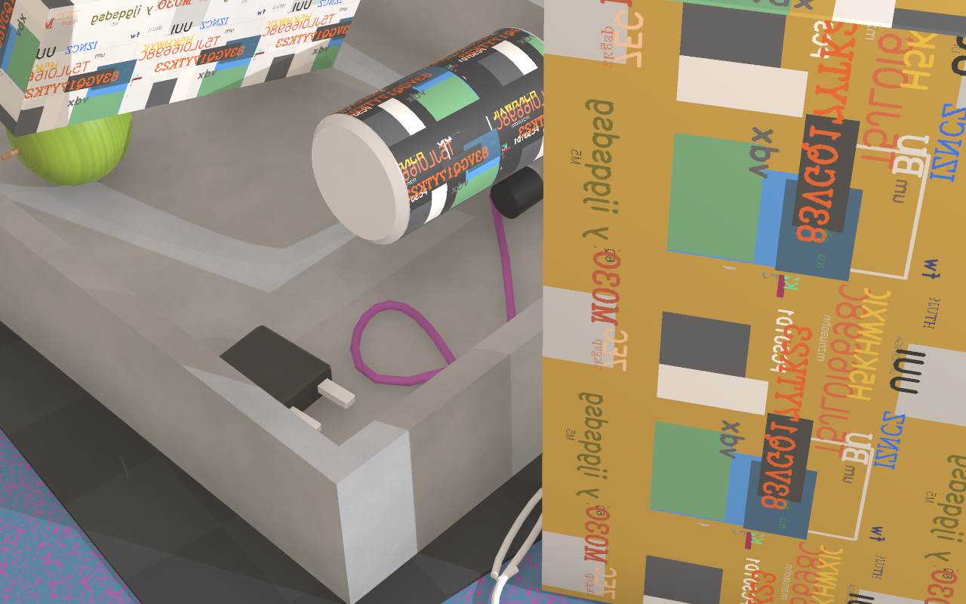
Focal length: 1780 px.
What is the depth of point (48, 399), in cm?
81.2
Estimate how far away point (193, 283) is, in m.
0.863
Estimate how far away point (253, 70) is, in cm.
92.6
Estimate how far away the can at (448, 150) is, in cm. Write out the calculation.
Physical span ≈ 6.5 cm
Opposite edges: (410, 74), (472, 196)
Apparent span = √((472 − 410)² + (196 − 74)²) = 137 px
Depth = focal length × physical span ÷ apparent span = 1780 × 6.5 ÷ 137 = 84.5 cm
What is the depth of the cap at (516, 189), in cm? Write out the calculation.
Physical span ≈ 1.8 cm
Opposite edges: (508, 177), (528, 208)
Apparent span = √((528 − 508)² + (208 − 177)²) = 37 px
Depth = focal length × physical span ÷ apparent span = 1780 × 1.8 ÷ 37 = 86.6 cm
